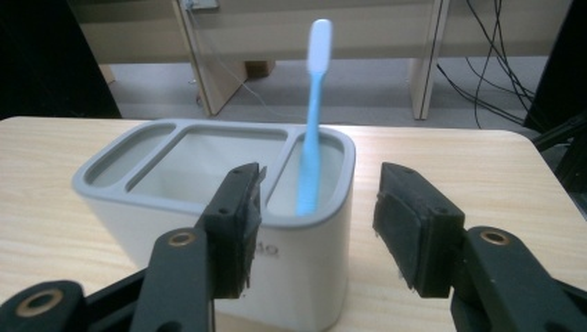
Is it the case that pixel <43, 173> is closer to the camera than the holder at pixel <305, 273>?
no
Identify whichever of pixel <457, 94> and pixel <177, 65> lies farther from the camera.
pixel <177, 65>
How far from the camera would you say pixel <479, 103> is (feet)?
5.4
distance camera pixel <439, 14>
I need it in feet.
4.0
Pixel <234, 71> or pixel <517, 36>, farther from camera?
pixel <234, 71>
